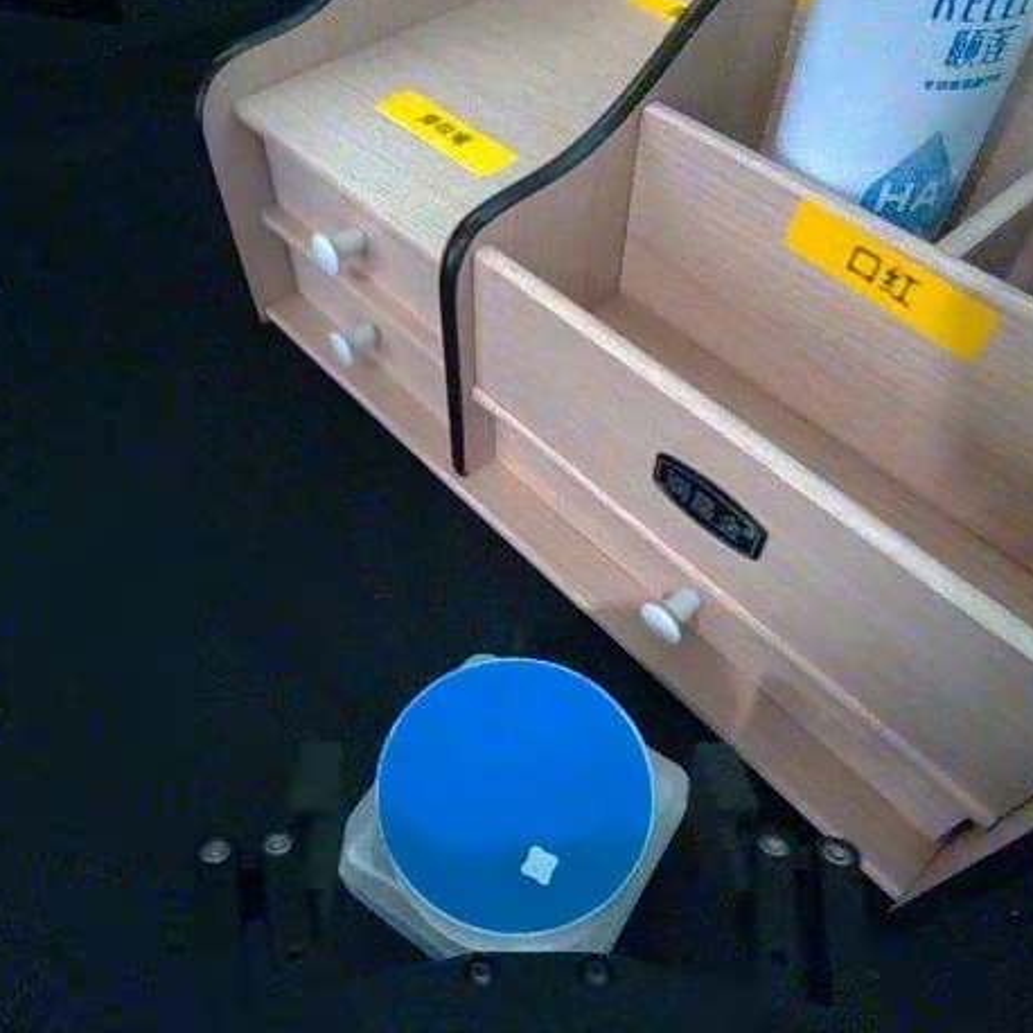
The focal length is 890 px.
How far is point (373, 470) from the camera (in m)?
0.285
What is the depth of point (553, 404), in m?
0.220
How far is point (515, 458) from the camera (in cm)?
26.6
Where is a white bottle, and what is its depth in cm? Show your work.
Pixel: (916, 39)
Edge pixels: (815, 6), (1002, 96)
Span in pixels = sqrt((1002 - 815)**2 + (96 - 6)**2) = 208 px
Real span ~ 4.3 cm
Depth = focal length * real span / span in pixels = 890 * 4.3 / 208 = 18.4 cm
